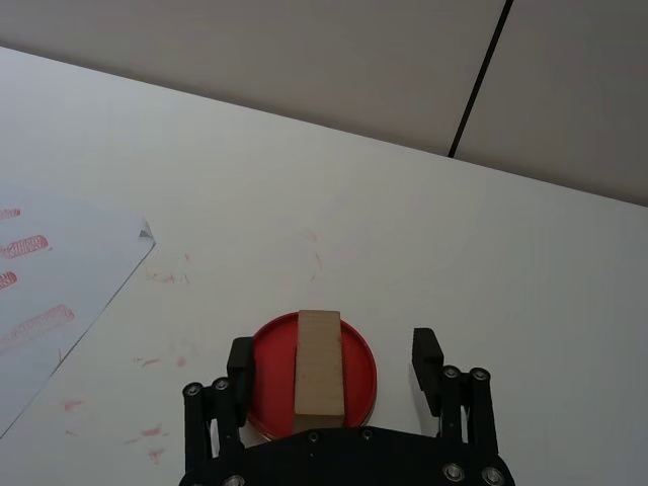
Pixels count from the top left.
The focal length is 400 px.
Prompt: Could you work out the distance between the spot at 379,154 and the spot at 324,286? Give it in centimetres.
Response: 13.0

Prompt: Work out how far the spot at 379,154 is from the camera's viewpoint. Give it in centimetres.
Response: 31.6

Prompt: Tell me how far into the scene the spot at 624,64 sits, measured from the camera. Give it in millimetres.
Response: 246

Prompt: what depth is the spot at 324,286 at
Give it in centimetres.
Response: 24.1

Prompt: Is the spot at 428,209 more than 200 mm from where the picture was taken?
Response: Yes

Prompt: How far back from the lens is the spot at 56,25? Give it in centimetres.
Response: 36.1

